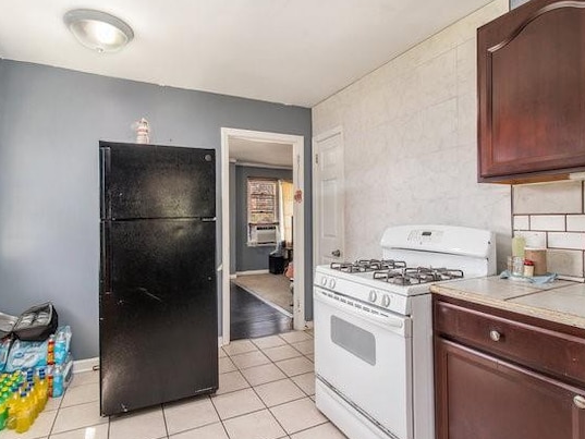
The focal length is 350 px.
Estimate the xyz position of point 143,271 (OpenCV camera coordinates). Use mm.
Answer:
(-904, 318, 2100)

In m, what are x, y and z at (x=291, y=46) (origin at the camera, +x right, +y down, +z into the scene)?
(-0.01, -1.21, 2.43)

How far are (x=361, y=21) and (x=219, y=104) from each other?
1.64m

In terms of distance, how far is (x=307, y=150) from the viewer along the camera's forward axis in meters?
3.73

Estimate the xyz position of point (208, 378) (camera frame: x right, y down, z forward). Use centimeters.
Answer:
(-55, 105, 228)

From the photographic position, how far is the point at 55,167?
8.92 feet

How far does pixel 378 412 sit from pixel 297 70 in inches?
96.3

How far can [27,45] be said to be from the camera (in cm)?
238

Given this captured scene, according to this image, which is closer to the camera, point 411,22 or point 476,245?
point 476,245

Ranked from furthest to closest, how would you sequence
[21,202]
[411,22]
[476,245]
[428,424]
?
[21,202], [411,22], [476,245], [428,424]

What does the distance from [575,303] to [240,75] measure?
2.67 metres

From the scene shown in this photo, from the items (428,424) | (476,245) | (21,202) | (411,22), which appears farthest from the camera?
(21,202)

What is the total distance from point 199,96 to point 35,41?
1249 millimetres

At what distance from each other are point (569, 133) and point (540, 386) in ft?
3.12

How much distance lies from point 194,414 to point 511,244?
209cm

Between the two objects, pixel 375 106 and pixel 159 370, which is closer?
pixel 159 370

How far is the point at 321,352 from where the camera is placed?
6.82ft

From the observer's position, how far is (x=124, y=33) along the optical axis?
2143mm

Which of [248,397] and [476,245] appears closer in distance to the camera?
[476,245]

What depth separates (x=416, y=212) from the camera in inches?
96.0

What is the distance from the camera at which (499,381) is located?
1.28m

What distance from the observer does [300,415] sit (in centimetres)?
211

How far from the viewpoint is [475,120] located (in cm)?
202
